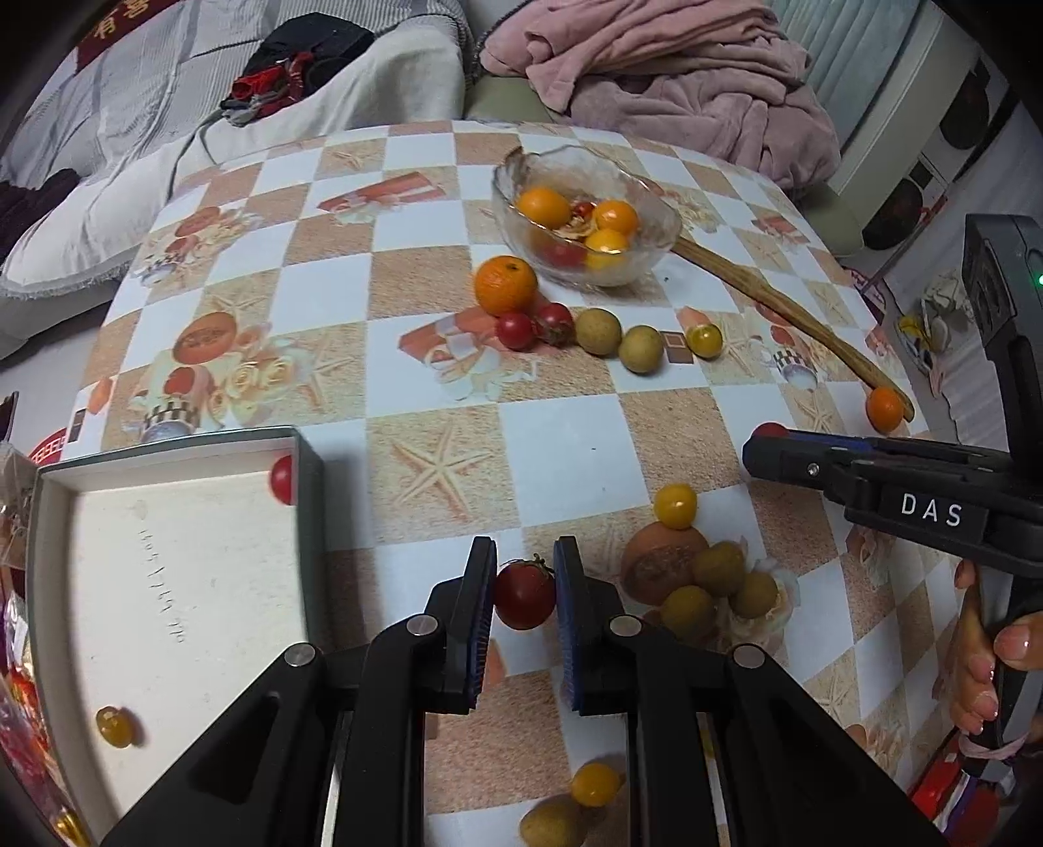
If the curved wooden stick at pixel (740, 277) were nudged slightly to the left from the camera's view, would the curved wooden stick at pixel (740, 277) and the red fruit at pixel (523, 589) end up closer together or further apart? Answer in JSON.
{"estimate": "closer together"}
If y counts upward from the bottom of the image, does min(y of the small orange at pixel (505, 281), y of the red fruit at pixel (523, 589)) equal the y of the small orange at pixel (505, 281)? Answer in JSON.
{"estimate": "no"}
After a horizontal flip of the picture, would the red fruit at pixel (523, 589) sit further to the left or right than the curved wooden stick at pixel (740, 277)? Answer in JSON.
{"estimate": "right"}
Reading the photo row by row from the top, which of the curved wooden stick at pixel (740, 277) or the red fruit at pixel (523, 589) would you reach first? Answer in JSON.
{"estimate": "the curved wooden stick"}
